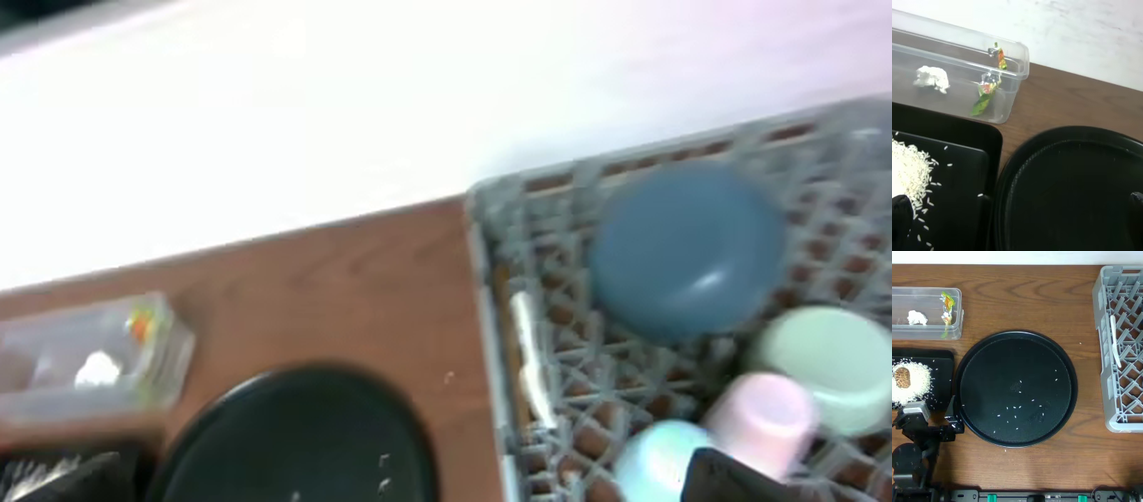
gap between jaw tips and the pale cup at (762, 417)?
~42.7 cm
